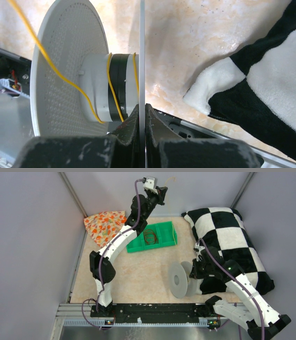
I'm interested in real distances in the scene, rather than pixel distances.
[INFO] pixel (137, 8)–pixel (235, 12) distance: 17.1 centimetres
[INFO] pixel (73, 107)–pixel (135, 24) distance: 21.5 centimetres
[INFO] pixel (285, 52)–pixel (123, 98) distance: 19.4 centimetres
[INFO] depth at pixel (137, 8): 28.9 centimetres
